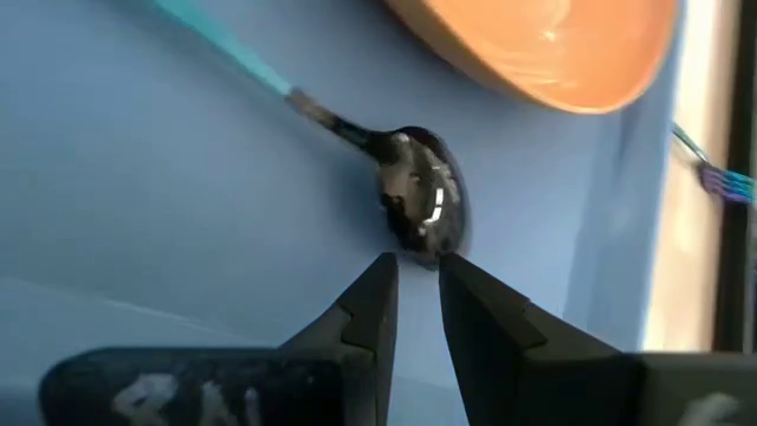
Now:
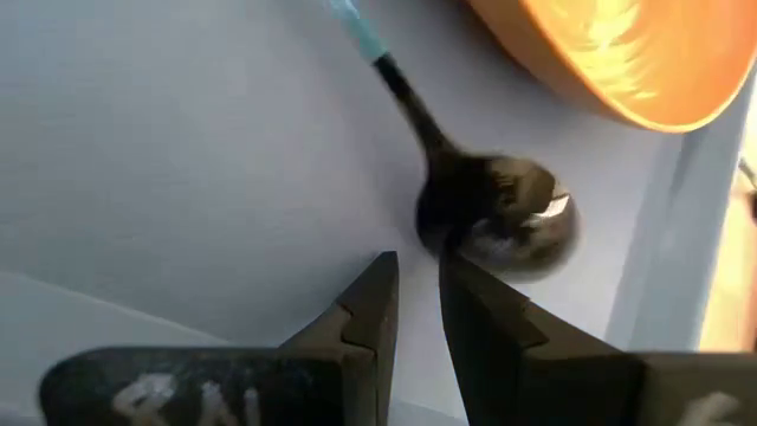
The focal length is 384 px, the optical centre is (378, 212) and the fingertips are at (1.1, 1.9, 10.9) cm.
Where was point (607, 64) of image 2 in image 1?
[531, 59]
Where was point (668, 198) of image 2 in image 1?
[614, 175]
